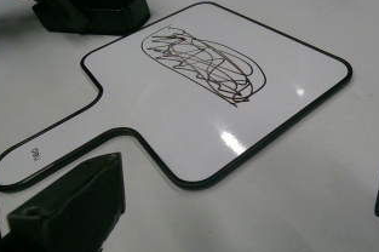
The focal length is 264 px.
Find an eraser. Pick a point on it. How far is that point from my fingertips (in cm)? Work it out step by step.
Where the fingertips would meet: at (242, 161), depth ≈ 11.2 cm
Eraser: at (97, 11), depth ≈ 26.8 cm
Ahead = object depth - fingertip depth = 26.8 - 11.2 = 15.6 cm
Right of the fingertips ≈ -13.7 cm
Down from the fingertips ≈ -14.3 cm
Straight-line distance = √(ahead² + right² + down²) = √(15.6² + (-13.7)² + (-14.3)²) = 25.2 cm
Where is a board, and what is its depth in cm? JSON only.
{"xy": [208, 92], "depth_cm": 20.0}
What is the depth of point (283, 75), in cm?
20.2
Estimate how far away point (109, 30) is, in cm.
28.0
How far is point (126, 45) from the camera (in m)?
0.26
